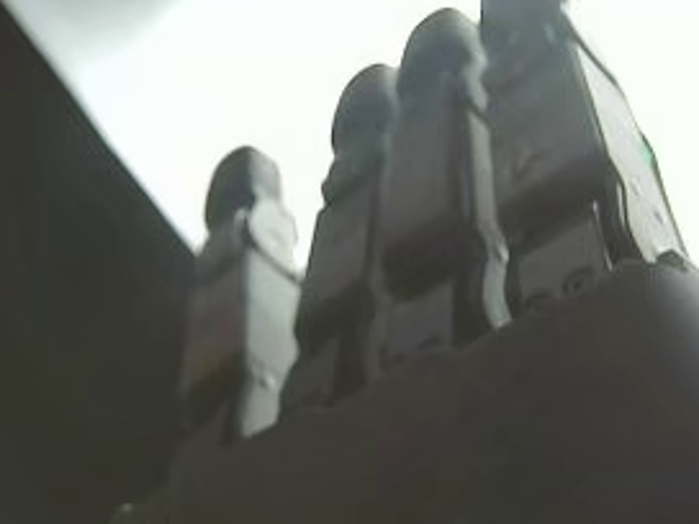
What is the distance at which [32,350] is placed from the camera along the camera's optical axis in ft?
2.775

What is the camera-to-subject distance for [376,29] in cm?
54.8

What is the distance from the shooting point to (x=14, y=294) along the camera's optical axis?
2.683 ft

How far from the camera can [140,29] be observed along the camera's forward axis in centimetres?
62.1

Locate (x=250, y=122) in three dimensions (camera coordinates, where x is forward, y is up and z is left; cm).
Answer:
(64.0, 10.7, 7.6)

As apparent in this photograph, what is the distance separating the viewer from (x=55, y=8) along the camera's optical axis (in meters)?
0.635

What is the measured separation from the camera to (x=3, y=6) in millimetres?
636

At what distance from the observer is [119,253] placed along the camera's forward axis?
2.478 feet

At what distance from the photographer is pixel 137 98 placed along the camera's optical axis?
0.672 m

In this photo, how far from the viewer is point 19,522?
860mm

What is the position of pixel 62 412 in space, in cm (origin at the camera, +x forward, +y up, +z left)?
(88.8, -16.2, 30.9)
